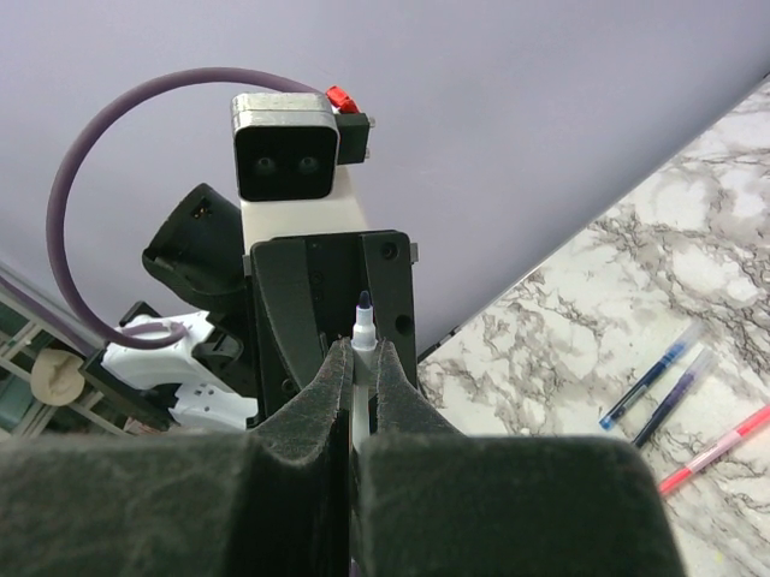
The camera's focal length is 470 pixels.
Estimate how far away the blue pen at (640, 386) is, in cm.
47.7
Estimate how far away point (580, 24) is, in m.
0.62
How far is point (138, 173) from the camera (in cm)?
58.6
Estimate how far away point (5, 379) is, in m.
2.16
